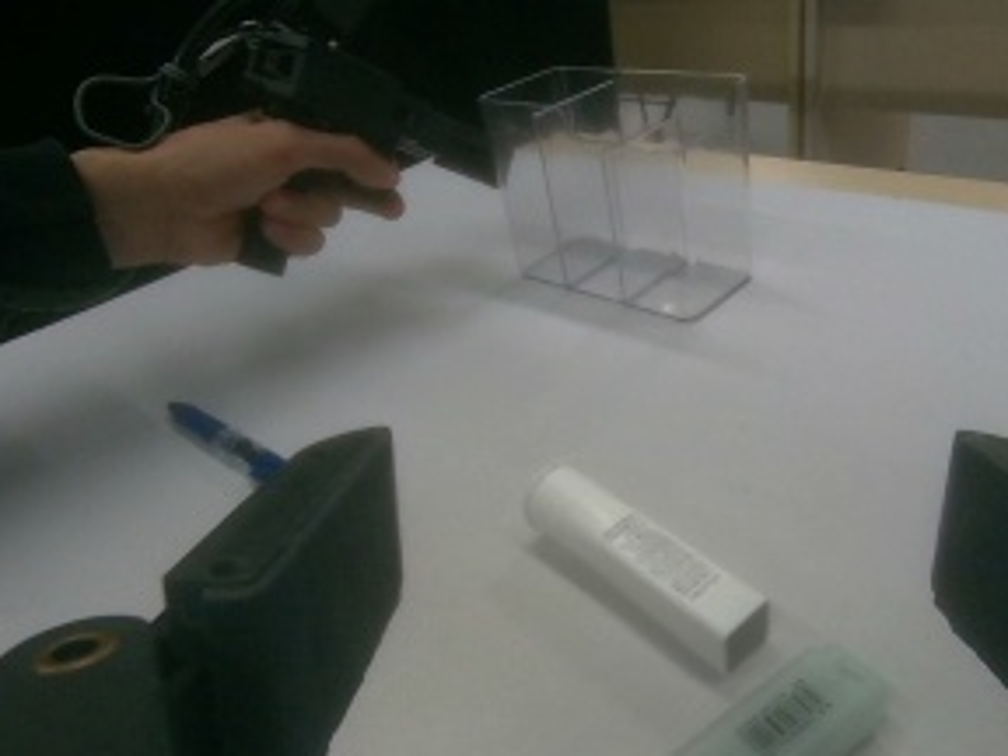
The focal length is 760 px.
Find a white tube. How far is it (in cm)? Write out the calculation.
Pixel: (652, 565)
Edge pixels: (623, 594), (669, 533)
Apparent size = √((669 − 623)² + (594 − 533)²) = 76 px
Physical size ≈ 2.3 cm
Depth = focal length × physical size ÷ apparent size = 760 × 2.3 ÷ 76 = 23.0 cm
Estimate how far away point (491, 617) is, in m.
0.244
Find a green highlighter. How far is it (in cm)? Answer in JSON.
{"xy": [733, 750], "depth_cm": 18.0}
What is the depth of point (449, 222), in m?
0.533
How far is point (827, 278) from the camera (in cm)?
39.3
